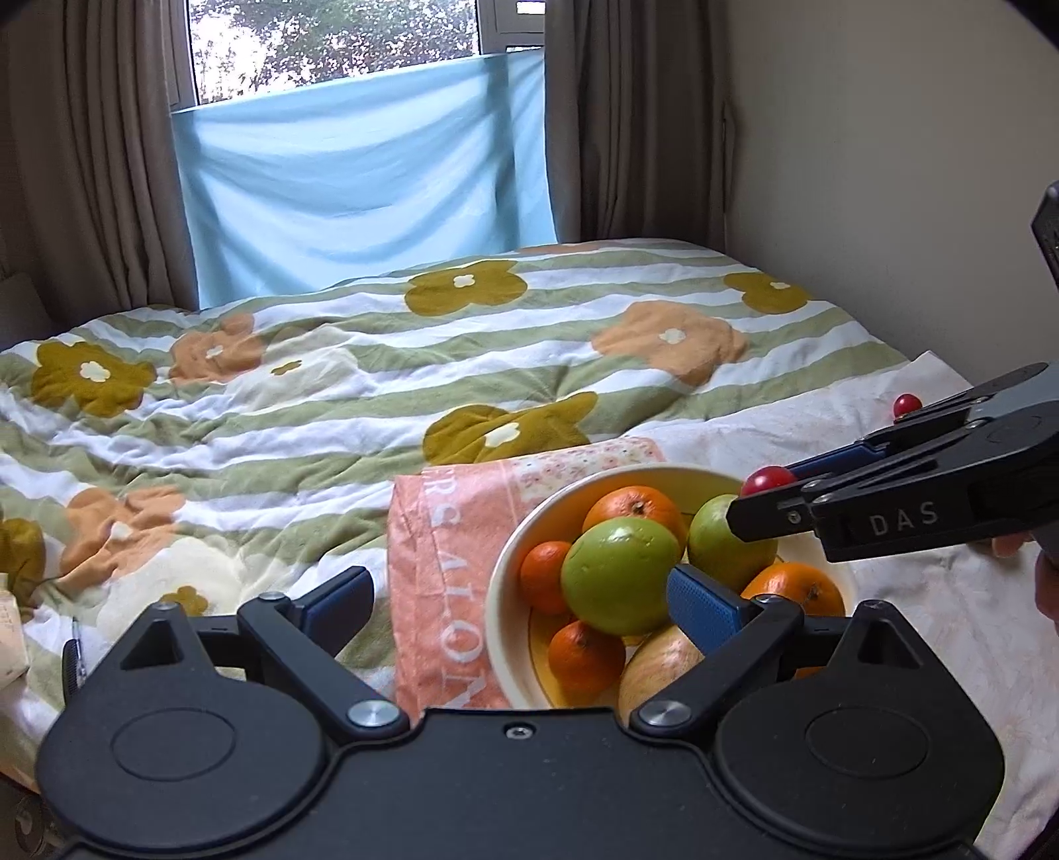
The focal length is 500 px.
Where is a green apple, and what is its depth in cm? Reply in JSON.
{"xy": [615, 571], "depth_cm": 19.6}
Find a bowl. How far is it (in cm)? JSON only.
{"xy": [516, 634], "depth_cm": 23.3}
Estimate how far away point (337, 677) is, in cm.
7.2
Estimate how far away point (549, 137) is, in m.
1.189
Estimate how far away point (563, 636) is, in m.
0.218
